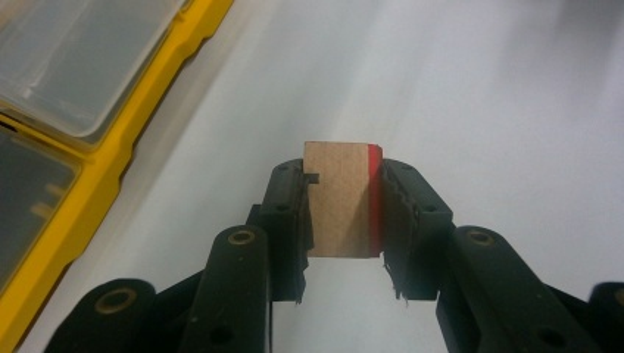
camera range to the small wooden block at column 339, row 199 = 8.8 centimetres.
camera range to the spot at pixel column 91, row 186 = 20.4 centimetres.
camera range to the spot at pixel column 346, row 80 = 24.5 centimetres.
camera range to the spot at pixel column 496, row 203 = 21.1 centimetres.
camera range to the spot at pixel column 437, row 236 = 6.5 centimetres.
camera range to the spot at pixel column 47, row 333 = 20.3 centimetres.
